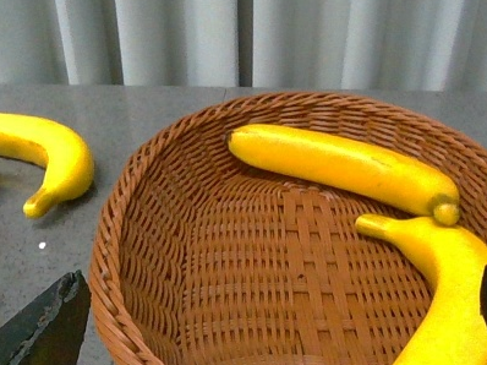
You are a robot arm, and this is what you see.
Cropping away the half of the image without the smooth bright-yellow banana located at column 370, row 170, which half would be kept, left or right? Right
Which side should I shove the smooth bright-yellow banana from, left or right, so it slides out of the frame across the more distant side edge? Right
